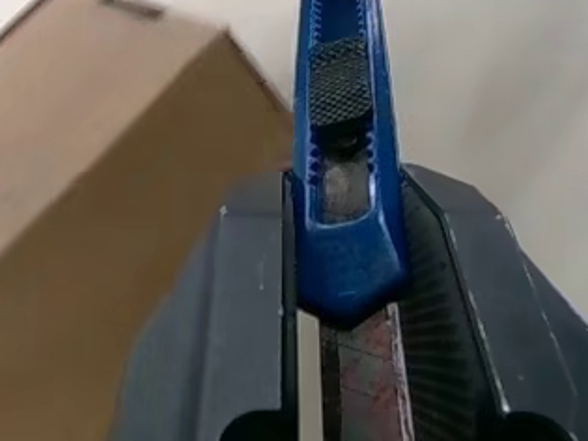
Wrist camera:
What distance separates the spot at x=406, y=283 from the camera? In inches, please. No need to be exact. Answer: 3
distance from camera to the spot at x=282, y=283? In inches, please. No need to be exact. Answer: 3
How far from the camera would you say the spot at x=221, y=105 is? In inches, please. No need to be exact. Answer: 6
